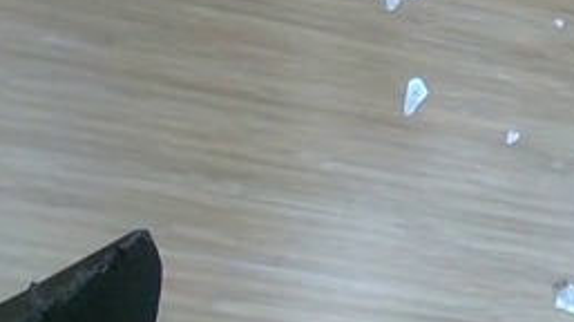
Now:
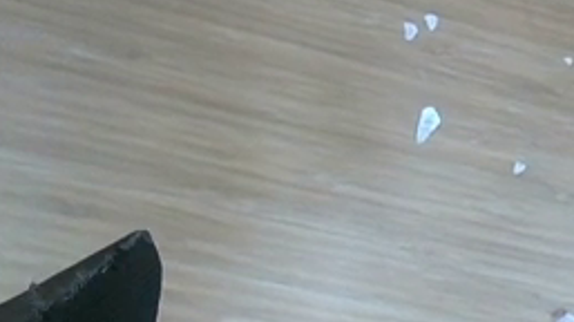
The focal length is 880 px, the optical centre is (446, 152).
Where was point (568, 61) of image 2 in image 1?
[559, 24]
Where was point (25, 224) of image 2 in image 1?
[11, 217]
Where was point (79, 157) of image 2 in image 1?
[60, 147]
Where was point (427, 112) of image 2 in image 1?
[414, 84]
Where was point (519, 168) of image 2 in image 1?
[512, 138]
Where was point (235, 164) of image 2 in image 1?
[219, 146]
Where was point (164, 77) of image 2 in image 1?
[141, 61]
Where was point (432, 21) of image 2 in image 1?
out of view
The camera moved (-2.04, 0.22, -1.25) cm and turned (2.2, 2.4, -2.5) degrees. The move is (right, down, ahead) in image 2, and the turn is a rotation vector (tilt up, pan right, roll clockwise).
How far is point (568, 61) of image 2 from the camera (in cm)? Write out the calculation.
Match in image 1: (559, 24)
Lens distortion: small
Without the rotation = (559, 24) rotated by (-2.2, -2.4, 2.5) degrees = (526, 63)
Parallax in x = 526 - 568 = -42 px
Pixels from centre = 526 - 446 = 80 px
Depth = (focal length * move right - pixels from centre * move ahead) / parallax = (880 * (-2.04) - 80 * (-1.25)) / (-42) = (-1795.2 - (-100)) / (-42) = -1695.2 / (-42) = 40.4 cm
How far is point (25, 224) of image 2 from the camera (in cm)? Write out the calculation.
Match in image 1: (11, 217)
Lens distortion: small
Without the rotation = (11, 217) rotated by (-2.2, -2.4, 2.5) degrees = (-41, 233)
Parallax in x = -41 - 25 = -66 px
Pixels from centre = -41 - 446 = -487 px
Depth = (focal length * move right - pixels from centre * move ahead) / parallax = (880 * (-2.04) - (-487) * (-1.25)) / (-66) = (-1795.2 - 608.75) / (-66) = -2403.95 / (-66) = 36.4 cm
